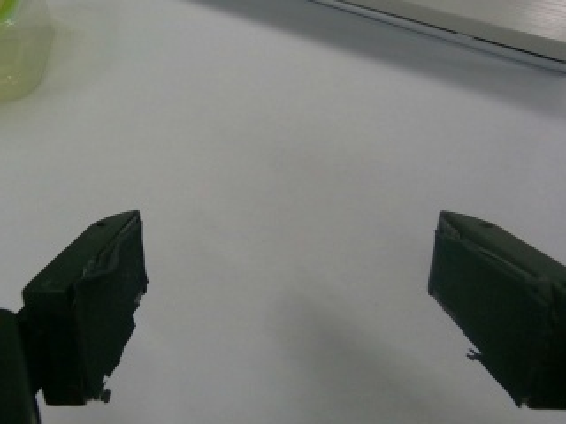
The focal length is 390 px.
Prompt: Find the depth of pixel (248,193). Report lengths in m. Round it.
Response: roughly 0.18 m

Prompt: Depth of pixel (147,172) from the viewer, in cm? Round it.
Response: roughly 19 cm

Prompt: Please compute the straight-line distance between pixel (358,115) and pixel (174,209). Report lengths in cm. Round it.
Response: roughly 11 cm

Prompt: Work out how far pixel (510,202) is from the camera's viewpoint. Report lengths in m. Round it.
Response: roughly 0.17 m

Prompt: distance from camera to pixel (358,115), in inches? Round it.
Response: roughly 8 in

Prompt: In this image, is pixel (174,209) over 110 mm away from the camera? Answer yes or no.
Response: yes

